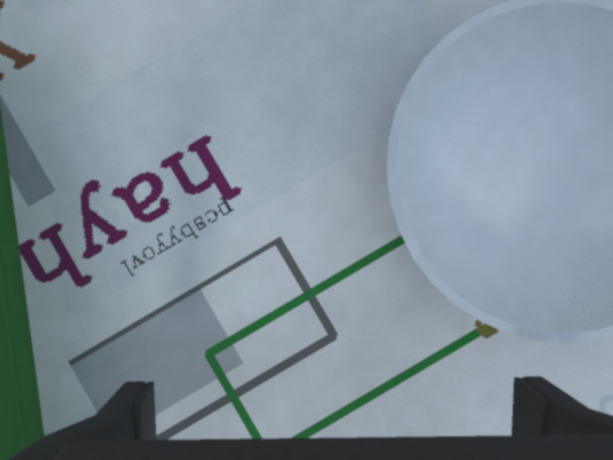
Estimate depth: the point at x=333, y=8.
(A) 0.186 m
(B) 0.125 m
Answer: A
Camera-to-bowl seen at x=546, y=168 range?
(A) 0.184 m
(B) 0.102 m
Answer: A
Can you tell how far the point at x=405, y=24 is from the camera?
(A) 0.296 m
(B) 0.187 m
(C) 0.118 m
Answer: B
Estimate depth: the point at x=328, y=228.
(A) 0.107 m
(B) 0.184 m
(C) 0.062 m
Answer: B
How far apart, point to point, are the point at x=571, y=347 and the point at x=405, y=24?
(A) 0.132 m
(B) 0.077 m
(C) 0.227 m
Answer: A
